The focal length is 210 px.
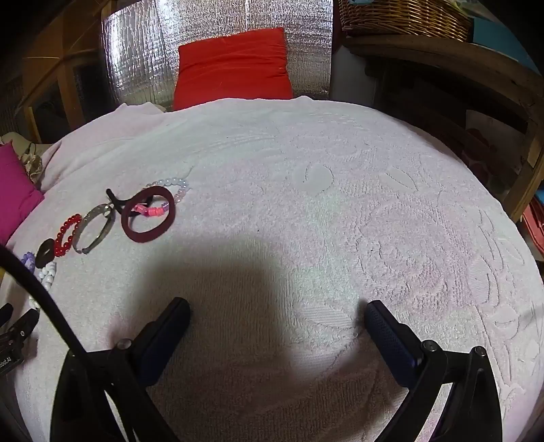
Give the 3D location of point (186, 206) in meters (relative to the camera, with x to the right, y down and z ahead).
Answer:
(-0.075, -0.028, 0.165)

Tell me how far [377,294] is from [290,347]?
61 millimetres

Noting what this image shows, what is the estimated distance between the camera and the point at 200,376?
3.29 inches

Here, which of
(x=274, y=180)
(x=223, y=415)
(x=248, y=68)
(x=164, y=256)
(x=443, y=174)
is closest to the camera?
(x=223, y=415)

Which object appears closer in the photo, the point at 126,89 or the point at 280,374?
the point at 280,374

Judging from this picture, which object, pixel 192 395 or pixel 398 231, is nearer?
pixel 192 395

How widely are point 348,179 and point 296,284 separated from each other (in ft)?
0.417

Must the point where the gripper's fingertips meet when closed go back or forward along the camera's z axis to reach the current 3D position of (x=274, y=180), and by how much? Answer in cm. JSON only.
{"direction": "forward", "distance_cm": 5.5}

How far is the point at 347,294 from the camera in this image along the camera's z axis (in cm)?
11.5

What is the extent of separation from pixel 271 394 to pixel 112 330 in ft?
0.345

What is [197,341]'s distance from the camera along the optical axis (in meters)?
0.096

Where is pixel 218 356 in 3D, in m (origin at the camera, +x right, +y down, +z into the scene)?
(-0.029, 0.059, 0.091)

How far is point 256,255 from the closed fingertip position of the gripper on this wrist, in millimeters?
30

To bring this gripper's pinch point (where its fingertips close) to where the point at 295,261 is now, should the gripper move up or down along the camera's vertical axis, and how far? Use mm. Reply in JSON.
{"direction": "up", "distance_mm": 23}

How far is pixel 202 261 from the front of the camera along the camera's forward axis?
0.129m

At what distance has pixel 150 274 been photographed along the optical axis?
0.122m

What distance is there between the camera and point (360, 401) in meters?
0.074

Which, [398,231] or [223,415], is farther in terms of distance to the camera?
[398,231]

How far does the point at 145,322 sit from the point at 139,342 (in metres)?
0.044

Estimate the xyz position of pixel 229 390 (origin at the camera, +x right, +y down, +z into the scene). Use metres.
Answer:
(-0.022, 0.072, 0.080)

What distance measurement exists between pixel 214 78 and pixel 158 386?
0.750 metres

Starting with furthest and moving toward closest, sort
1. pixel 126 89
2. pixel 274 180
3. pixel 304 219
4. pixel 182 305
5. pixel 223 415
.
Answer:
1. pixel 126 89
2. pixel 274 180
3. pixel 304 219
4. pixel 182 305
5. pixel 223 415

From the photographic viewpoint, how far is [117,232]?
0.150 m

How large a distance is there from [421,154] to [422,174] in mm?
79

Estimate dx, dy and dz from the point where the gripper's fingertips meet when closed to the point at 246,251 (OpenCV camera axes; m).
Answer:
(-0.020, -0.029, 0.005)

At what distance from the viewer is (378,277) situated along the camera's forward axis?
0.122 metres

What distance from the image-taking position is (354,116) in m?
0.349
